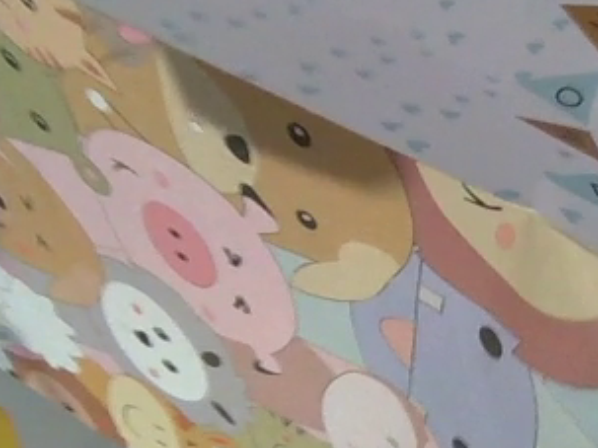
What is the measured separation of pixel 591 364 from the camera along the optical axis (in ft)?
0.398

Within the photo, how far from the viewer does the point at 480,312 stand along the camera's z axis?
0.432 ft

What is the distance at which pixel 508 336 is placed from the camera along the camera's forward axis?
0.130 meters

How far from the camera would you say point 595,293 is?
11.5 cm
